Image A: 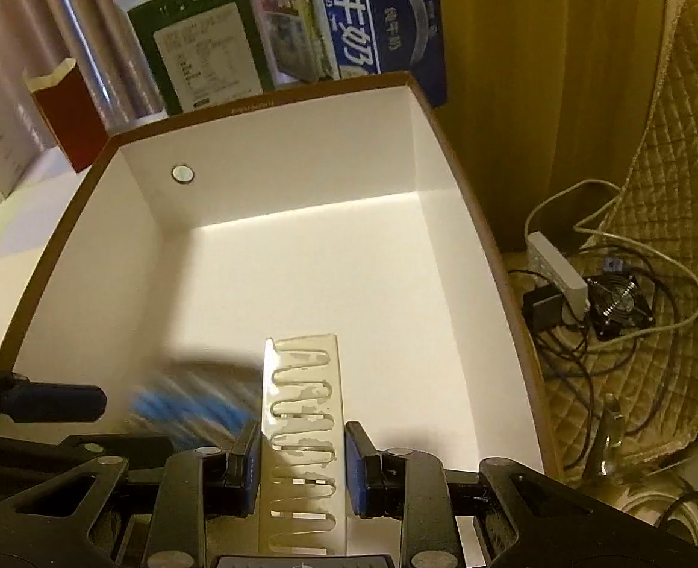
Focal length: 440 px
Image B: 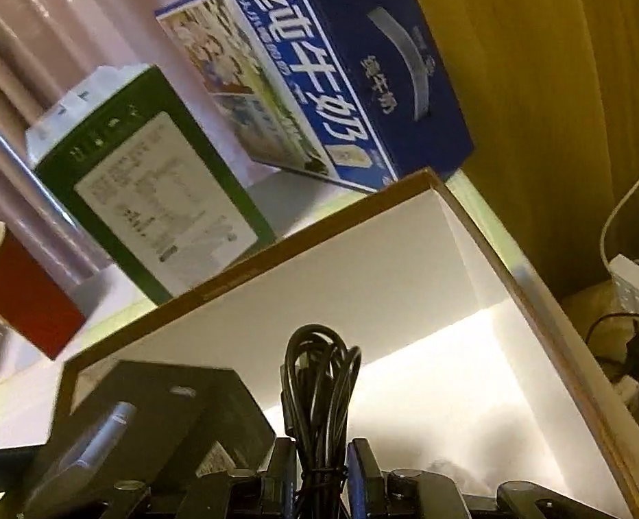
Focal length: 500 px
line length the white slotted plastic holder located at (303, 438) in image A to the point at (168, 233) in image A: 32.6 cm
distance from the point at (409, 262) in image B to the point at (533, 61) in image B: 39.9 cm
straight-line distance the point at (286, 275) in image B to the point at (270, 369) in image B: 7.3 cm
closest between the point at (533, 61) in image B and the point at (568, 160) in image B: the point at (533, 61) in image B
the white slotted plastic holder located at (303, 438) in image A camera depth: 12.4 cm
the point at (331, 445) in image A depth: 12.2 cm
